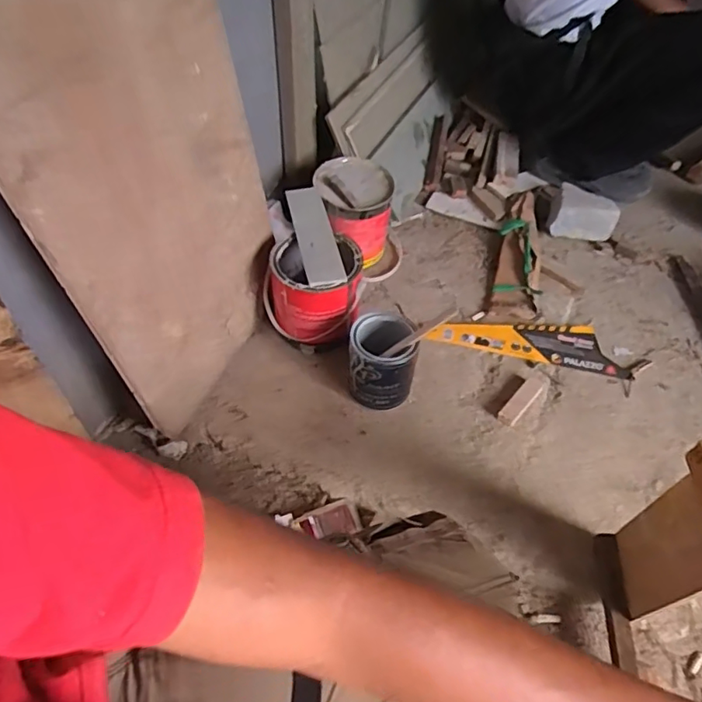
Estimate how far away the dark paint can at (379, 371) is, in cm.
89.8
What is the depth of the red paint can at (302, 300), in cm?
96.4
